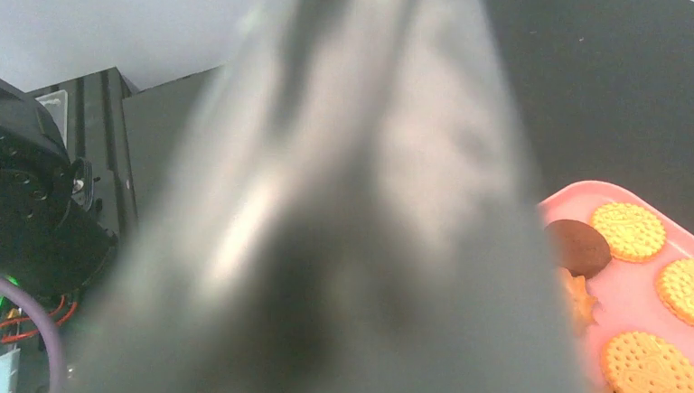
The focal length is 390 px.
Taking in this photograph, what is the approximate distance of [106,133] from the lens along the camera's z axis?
1.381 ft

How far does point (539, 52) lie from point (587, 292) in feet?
0.998

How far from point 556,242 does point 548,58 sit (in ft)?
0.891

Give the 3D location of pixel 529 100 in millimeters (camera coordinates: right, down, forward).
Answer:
(186, -97, 393)

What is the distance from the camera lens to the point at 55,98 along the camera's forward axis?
46.8 cm

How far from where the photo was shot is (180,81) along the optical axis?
0.475m

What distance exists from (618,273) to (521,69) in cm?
25.6

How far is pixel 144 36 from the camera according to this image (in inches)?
19.68

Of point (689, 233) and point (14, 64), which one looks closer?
point (689, 233)

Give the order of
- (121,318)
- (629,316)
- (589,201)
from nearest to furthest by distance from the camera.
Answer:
1. (629,316)
2. (121,318)
3. (589,201)

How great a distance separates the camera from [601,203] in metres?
0.300

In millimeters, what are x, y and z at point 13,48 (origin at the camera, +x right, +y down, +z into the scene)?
(-389, -173, 455)

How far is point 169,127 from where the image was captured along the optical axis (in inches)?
16.44

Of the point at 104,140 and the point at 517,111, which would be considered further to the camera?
the point at 104,140

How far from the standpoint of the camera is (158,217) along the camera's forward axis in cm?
33.6

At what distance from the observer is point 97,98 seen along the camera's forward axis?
46.7cm

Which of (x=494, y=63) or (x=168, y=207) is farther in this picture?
(x=494, y=63)

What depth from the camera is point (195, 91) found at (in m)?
0.458

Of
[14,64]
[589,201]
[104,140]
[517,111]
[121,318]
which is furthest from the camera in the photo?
[14,64]

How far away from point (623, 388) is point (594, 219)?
11.8 cm

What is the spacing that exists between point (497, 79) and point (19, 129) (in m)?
0.409

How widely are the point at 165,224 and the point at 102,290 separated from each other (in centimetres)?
6.8

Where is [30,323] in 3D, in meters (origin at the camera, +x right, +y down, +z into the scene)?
(-0.223, 0.090, 0.276)
